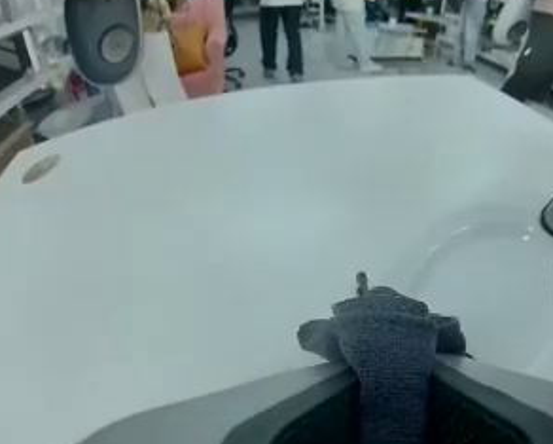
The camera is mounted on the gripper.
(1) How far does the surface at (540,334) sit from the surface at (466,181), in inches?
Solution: Roughly 6.7 in.
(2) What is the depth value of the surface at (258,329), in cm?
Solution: About 17.6 cm from the camera.
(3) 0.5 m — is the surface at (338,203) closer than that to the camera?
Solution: yes
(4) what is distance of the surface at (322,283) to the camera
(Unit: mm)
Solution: The camera is 190 mm from the surface at (322,283).
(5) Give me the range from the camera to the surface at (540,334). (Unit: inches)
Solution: Close to 4.5 in.
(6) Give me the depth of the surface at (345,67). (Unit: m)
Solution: Depth: 3.225 m.
